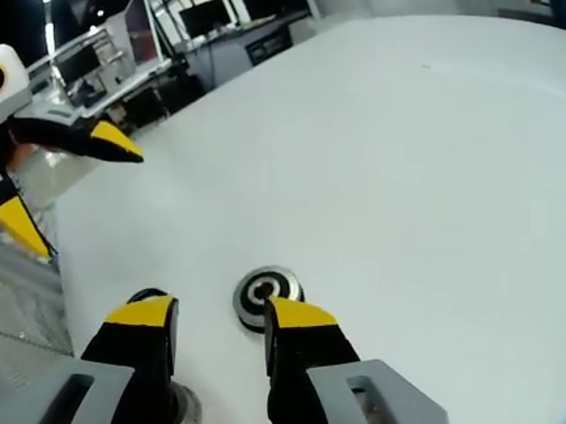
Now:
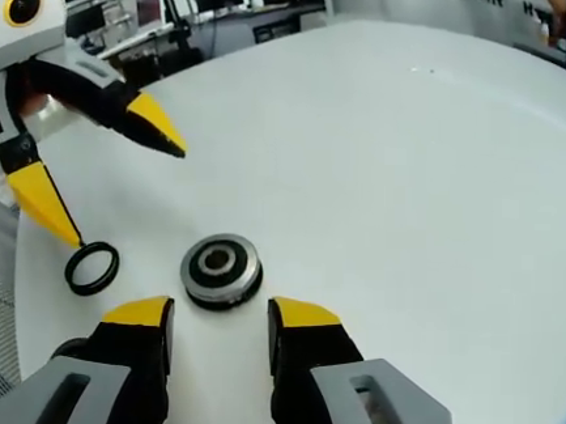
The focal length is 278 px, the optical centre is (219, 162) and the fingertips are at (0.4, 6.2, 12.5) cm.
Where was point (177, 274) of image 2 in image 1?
[229, 305]
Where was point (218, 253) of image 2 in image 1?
[265, 284]
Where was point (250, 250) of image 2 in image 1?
[290, 278]
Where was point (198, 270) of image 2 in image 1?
[248, 300]
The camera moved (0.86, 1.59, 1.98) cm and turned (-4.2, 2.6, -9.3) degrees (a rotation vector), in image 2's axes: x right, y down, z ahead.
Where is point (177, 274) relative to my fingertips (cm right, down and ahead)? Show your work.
Match in image 1: (229, 305)
Lens distortion: noticeable, but triangulation still works here
Without the rotation = (229, 305) rotated by (4.2, -2.6, 9.3) degrees = (195, 279)
Disparity in x = 195 - 177 = 18 px
Pixels from centre = 195 - 219 = -24 px
Depth = (focal length · move right - pixels from centre · move ahead) / disparity = (278 · 0.86 - (-24) · 1.98) / 18 = (239.08 - (-47.52)) / 18 = 286.6 / 18 = 15.9 cm
Right of the camera ≈ -2.6 cm
Down from the camera ≈ 6.8 cm
Offset = (right, down, depth) - fingertips = (-2.6, 6.8, 15.9) - (0.4, 6.2, 12.5) = (-3.0, 0.6, 3.4) cm
Would the fingertips close on that exact spot? no
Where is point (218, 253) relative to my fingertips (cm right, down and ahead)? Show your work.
Match in image 1: (265, 284)
Lens distortion: too large to triangulate
Depth ≈ 14.2 cm
Right of the camera ≈ 0.0 cm
Down from the camera ≈ 4.8 cm
Offset = (right, down, depth) - fingertips = (0.0, 4.8, 14.2) - (0.4, 6.2, 12.5) = (-0.4, -1.4, 1.7) cm
Would the fingertips close on that exact spot? no
